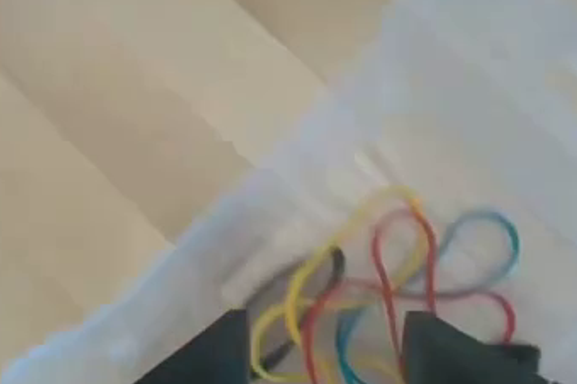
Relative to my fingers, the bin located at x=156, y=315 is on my left.
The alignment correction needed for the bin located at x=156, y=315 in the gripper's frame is 2 inches to the left and 2 inches down.
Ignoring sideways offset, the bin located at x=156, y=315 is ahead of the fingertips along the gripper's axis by 4 inches.
